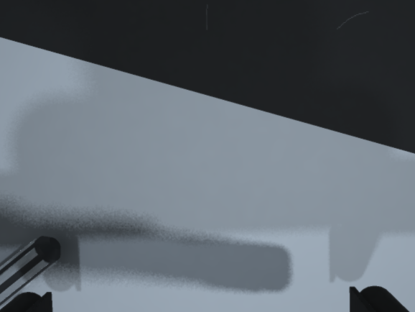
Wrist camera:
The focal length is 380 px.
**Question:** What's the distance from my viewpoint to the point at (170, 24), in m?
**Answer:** 0.155 metres.

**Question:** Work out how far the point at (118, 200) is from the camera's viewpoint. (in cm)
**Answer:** It's about 16.0 centimetres away.

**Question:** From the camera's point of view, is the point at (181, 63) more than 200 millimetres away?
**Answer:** no

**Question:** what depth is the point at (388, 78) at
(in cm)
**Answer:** Close to 15.6 centimetres.

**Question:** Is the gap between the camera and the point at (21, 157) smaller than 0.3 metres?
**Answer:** yes

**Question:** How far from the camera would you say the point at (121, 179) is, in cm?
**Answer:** Around 16.0 centimetres.

